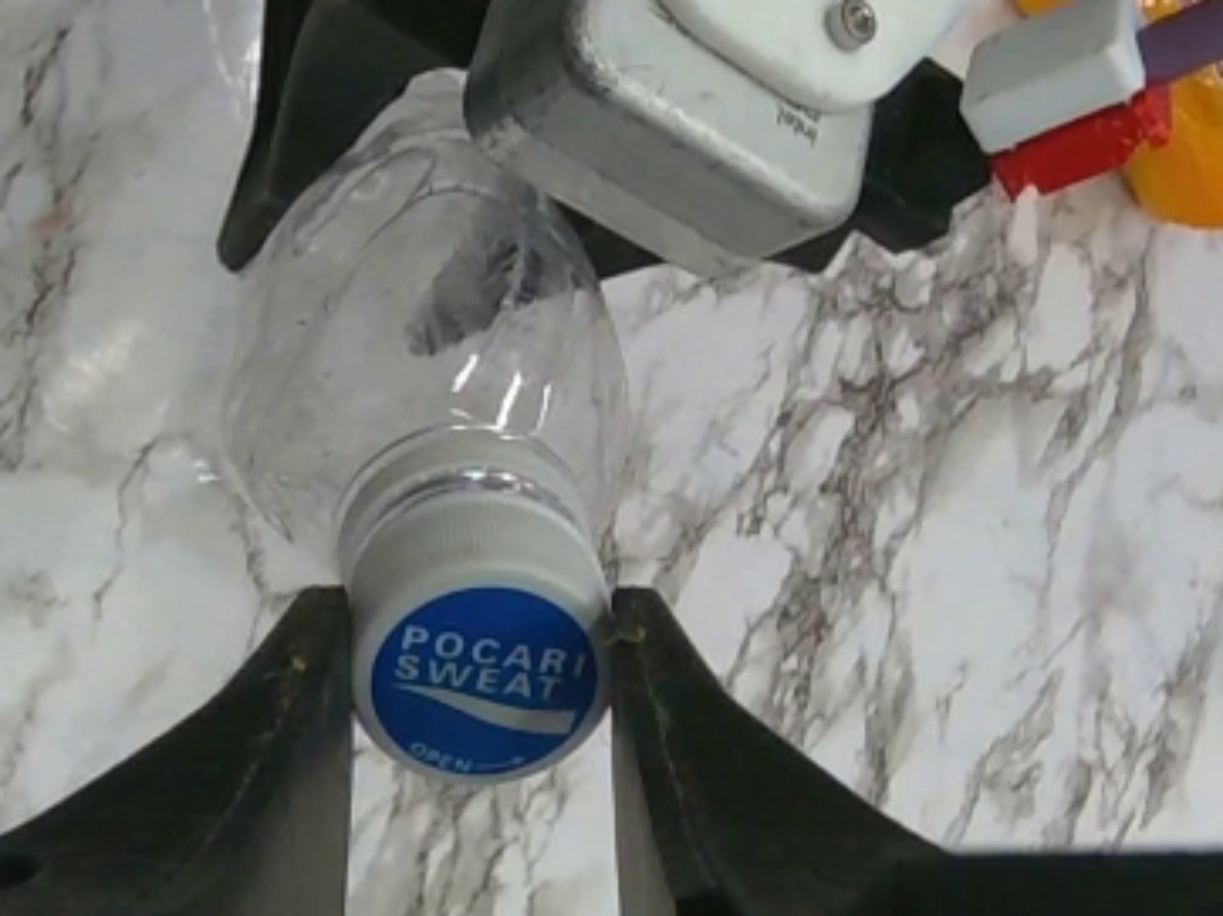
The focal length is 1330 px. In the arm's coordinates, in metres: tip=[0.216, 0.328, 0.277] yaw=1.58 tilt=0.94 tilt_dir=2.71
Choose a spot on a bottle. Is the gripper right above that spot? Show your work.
Bottle: pixel (423, 407)
Where the gripper would land: (488, 621)
Offset right in the picture: about 0.008 m, after correcting for the viewing angle (in raw pixels, the point is left of the landing spot)
Offset up in the picture: about 0.024 m
Picture right, in the arm's axes = (cos(yaw), sin(yaw)) = (cos(1.58), sin(1.58)) = (-0.009, 1.000)
Picture up, in the arm's axes = (-sin(yaw), cos(yaw)) = (-1.000, -0.009)
Move = offset right * picture right + offset up * picture up = 0.008 * (-0.009, 1.000) + 0.024 * (-1.000, -0.009) = (-0.024, 0.008) m
Target = tip + move = (0.216, 0.328) + (-0.024, 0.008) = (0.192, 0.336) m
Length of the move = sqrt((-0.024)^2 + 0.008^2) = 0.025 m
Lined up (within 0.02 m)? 0.025 >= 0.02, so no
